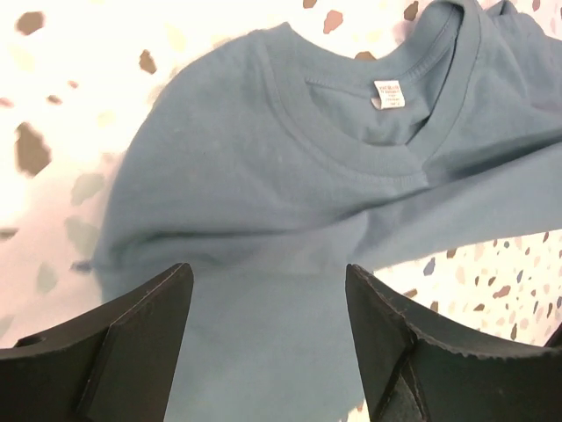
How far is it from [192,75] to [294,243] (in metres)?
0.120

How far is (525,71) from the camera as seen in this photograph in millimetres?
302

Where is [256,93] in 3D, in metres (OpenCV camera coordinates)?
(-0.019, -0.075, 0.215)

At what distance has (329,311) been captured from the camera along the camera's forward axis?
0.849ft

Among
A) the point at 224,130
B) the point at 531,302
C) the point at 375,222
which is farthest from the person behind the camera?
the point at 531,302

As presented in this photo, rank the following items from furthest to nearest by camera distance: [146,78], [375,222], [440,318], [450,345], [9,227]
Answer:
[375,222], [146,78], [9,227], [440,318], [450,345]

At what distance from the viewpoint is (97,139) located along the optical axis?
0.583ft

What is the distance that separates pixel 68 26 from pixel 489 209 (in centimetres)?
30.6

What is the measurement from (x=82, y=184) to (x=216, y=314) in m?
0.109

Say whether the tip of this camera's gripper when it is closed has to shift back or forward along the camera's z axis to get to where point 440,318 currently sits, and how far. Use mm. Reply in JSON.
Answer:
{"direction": "back", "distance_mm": 60}

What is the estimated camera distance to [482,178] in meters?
0.272

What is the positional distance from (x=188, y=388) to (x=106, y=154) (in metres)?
0.150

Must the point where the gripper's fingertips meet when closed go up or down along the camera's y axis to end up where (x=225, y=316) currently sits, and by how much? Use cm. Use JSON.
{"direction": "down", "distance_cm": 4.2}

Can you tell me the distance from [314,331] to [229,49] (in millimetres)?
201

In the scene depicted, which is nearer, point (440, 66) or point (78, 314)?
point (78, 314)

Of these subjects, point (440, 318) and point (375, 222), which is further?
point (375, 222)

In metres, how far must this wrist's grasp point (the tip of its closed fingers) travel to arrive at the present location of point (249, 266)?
0.076

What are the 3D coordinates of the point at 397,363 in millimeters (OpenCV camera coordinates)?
(27, 37, 84)

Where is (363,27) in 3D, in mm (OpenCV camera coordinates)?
(55, -134, 245)

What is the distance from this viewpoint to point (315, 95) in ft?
0.767

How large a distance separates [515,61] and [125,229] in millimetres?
317

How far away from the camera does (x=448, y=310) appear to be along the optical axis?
32.7 cm

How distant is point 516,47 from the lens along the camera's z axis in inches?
11.51

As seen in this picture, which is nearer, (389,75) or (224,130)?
(224,130)

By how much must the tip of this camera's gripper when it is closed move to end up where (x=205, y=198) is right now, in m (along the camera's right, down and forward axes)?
(-0.041, -0.034, 0.057)

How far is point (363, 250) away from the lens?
244mm

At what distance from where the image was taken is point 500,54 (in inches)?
10.44
